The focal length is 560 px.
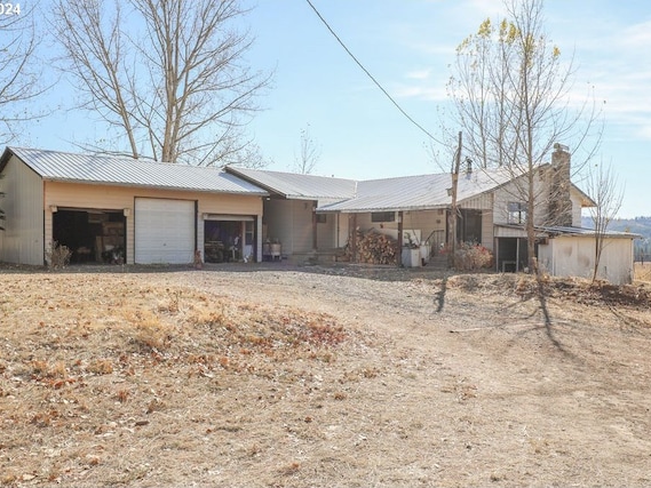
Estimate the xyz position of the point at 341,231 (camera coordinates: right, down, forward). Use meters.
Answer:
(0.74, -0.58, 25.76)

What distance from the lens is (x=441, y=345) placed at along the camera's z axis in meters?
8.72

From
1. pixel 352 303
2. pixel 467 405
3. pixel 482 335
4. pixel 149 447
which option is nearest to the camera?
pixel 149 447

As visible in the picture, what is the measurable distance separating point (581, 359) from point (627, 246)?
631 inches

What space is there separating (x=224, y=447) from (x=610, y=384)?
490cm

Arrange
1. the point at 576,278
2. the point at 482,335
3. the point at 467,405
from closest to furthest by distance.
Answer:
the point at 467,405
the point at 482,335
the point at 576,278

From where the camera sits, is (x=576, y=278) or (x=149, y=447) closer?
(x=149, y=447)

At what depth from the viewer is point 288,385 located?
6.11 m

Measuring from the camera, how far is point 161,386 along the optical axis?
18.6 ft

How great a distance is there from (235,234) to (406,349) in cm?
1619

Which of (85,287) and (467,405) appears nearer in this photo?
(467,405)

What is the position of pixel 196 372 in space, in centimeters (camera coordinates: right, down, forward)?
(-142, 141, 618)

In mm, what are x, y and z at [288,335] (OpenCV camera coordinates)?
(-532, 1333, 8142)

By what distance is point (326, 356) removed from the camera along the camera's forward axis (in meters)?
7.34

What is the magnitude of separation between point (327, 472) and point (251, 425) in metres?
1.12

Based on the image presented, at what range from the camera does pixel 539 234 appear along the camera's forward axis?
65.7 feet

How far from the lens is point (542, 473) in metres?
4.07

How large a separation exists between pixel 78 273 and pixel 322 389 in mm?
10837

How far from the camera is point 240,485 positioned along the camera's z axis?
3.78m

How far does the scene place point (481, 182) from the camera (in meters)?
21.9

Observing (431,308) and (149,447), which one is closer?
(149,447)

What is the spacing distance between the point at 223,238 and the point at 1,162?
8.49 metres

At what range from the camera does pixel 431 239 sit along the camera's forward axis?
72.5 ft
